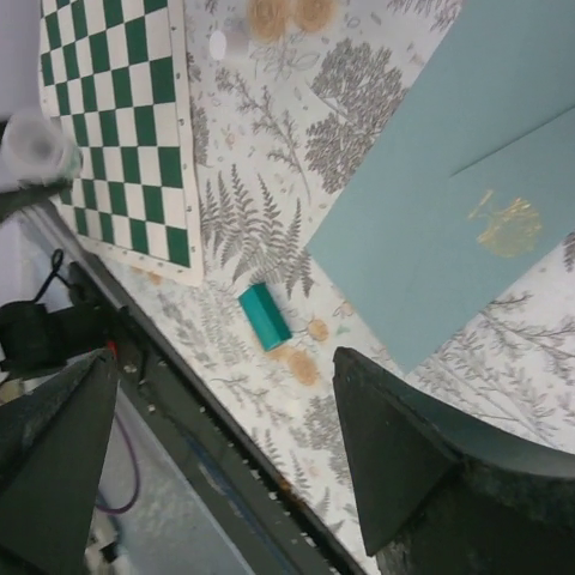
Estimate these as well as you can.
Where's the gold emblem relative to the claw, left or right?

Right.

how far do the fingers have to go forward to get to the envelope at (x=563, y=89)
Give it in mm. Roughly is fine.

About 131 mm.

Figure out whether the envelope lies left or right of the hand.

Right.

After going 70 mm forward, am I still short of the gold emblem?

Yes.

